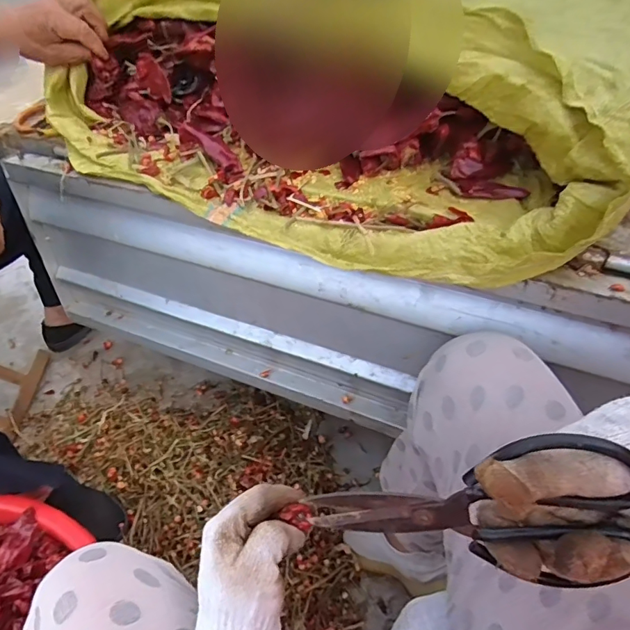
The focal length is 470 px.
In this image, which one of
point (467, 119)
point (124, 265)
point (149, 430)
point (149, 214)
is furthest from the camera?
point (149, 430)

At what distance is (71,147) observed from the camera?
58.8cm

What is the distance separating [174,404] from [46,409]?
0.943 ft

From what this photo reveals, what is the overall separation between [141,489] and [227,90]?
0.645 m

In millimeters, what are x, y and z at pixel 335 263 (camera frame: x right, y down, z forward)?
(17, -49, 477)

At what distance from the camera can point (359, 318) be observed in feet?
1.863

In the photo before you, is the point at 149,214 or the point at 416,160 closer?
the point at 416,160

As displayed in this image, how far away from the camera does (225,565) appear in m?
0.285

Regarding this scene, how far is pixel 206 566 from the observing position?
0.293 metres

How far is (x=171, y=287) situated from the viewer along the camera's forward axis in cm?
67.4

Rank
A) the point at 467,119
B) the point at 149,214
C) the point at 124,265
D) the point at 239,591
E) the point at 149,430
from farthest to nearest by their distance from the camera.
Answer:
the point at 149,430, the point at 124,265, the point at 149,214, the point at 467,119, the point at 239,591

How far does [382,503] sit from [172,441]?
0.638 metres

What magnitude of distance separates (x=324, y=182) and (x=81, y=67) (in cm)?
37.3

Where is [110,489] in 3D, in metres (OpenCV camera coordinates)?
(-0.382, 0.324, 0.813)

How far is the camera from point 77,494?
785mm

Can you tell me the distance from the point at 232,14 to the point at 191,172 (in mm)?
176

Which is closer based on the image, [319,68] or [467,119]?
[467,119]

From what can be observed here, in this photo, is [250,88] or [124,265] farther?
[124,265]

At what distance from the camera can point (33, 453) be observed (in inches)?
35.35

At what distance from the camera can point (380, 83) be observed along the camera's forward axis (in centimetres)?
64.6

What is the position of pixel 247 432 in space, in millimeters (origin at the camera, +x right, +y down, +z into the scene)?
(-132, 224, 864)

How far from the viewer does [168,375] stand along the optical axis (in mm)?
1012

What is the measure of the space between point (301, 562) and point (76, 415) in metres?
0.545
